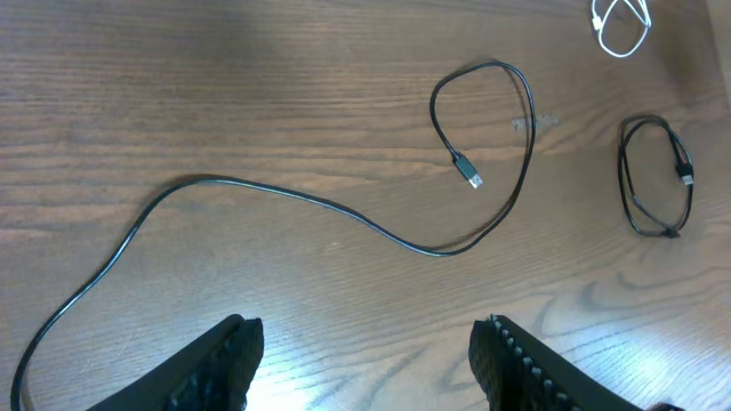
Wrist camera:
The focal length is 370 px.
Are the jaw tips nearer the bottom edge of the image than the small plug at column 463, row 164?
Yes.
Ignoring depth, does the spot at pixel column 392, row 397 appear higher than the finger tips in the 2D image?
No.
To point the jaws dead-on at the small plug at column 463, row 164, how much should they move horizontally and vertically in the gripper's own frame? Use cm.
Move 10.8 centimeters to the right and 7.3 centimeters down.
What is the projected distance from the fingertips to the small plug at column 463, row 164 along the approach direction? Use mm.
332 millimeters.
